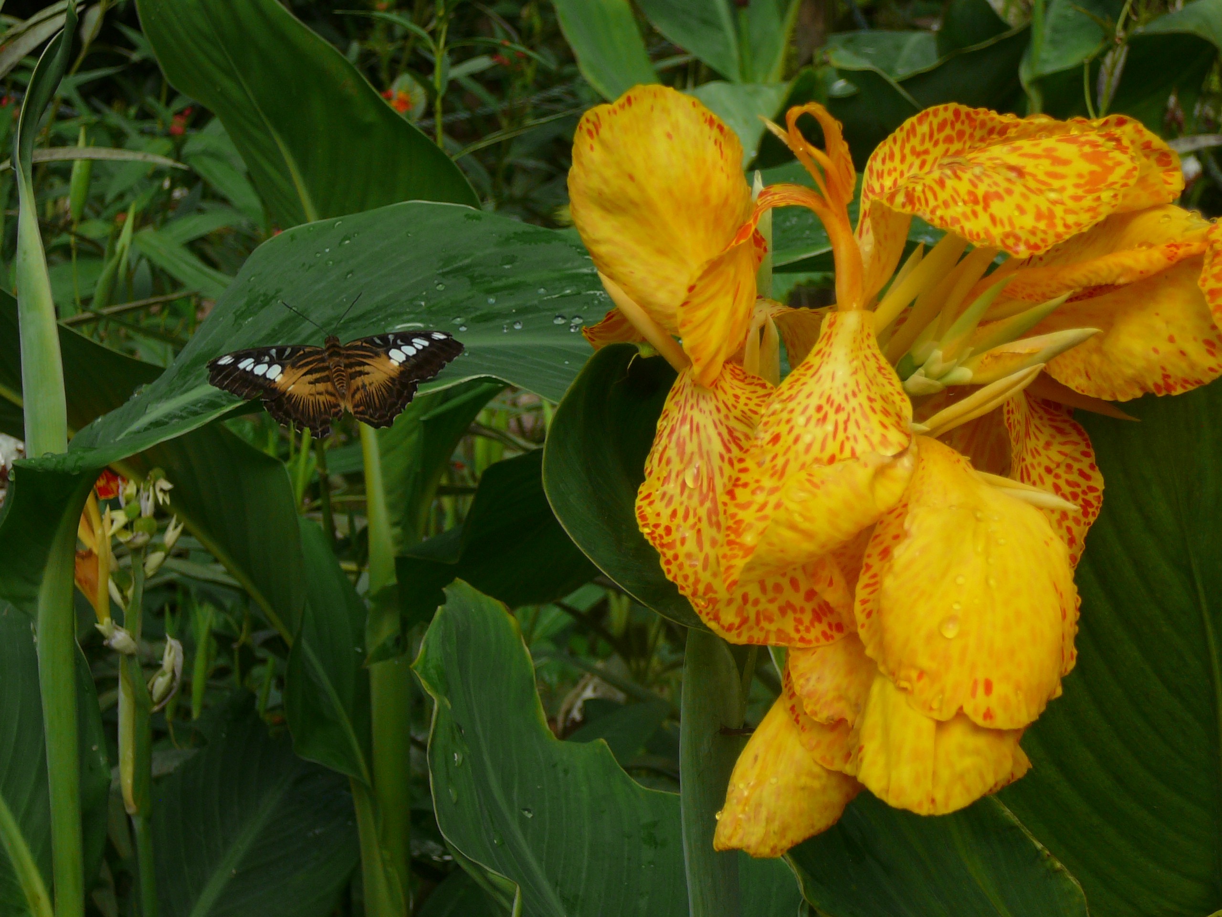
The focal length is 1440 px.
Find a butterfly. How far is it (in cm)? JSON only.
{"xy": [335, 377], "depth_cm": 59.9}
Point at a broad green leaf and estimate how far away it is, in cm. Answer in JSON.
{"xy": [394, 291], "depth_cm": 52.9}
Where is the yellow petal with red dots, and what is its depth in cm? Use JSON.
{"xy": [968, 598], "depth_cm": 35.9}
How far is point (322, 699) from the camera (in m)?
0.657
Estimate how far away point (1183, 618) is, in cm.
43.4
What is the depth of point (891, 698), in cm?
36.2
